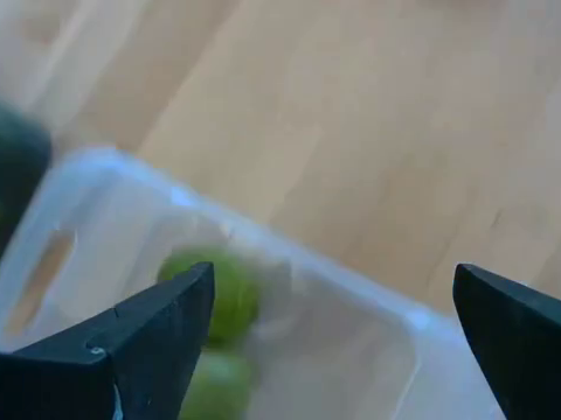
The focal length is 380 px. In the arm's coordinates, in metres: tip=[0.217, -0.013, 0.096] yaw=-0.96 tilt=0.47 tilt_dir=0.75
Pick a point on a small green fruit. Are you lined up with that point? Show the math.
Small green fruit: at (230, 397)
Going straight down, the gripper lands at: (319, 270)
Error right in the picture ≈ -0.048 m
Error up in the picture ≈ -0.067 m
Picture right, in the arm's axes = (cos(yaw), sin(yaw)) = (cos(-0.96), sin(-0.96)) = (0.574, -0.819)
Picture up, in the arm's axes = (-sin(yaw), cos(yaw)) = (0.819, 0.574)
Move = error right · picture right + error up · picture up = -0.048 · (0.574, -0.819) + (-0.067) · (0.819, 0.574) = (-0.082, 0.001) m
New position = tip + move = (0.217, -0.013) + (-0.082, 0.001) = (0.135, -0.012) m
Distance to move = √((-0.082)² + 0.001²) = 0.082 m
Lined up (within 0.02 m)? 0.082 ≥ 0.02, so no
